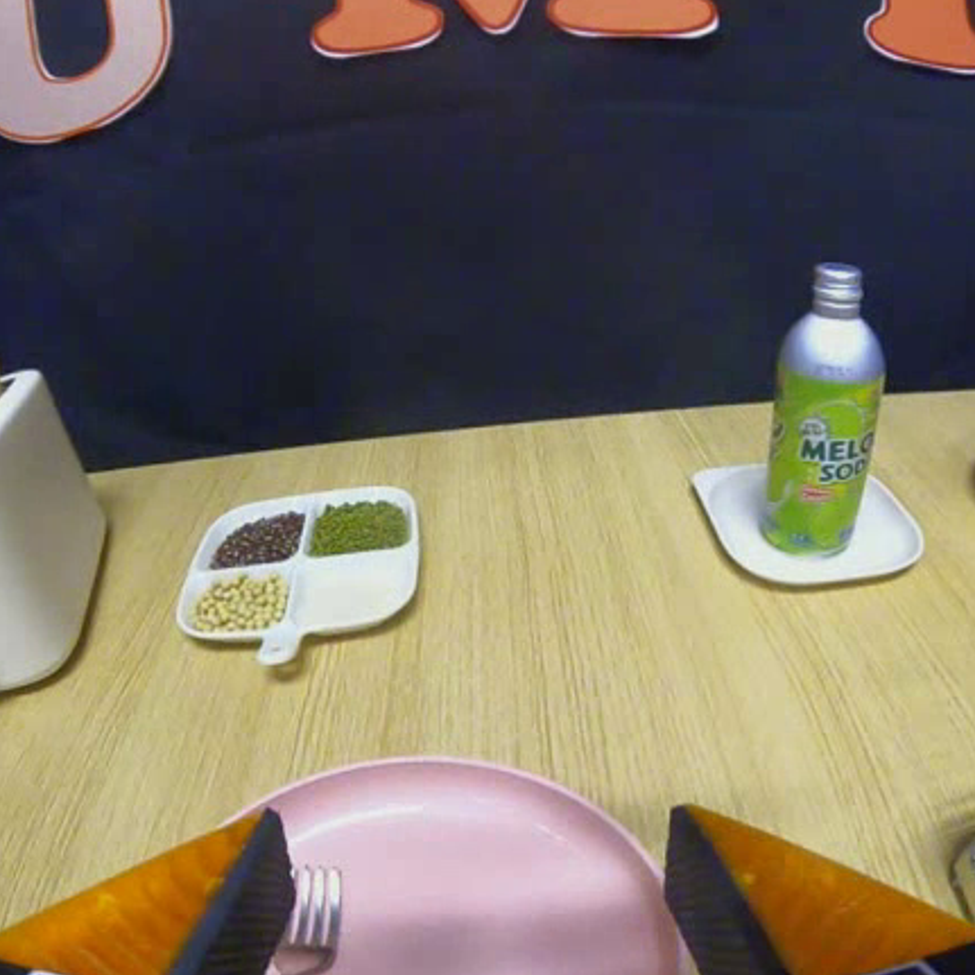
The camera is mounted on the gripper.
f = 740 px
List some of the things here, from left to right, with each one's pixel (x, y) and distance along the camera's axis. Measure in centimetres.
- white divided dish: [367, 589], 43.7 cm
- green soda bottle: [831, 363], 35.0 cm
- white divided dish: [885, 541], 42.6 cm

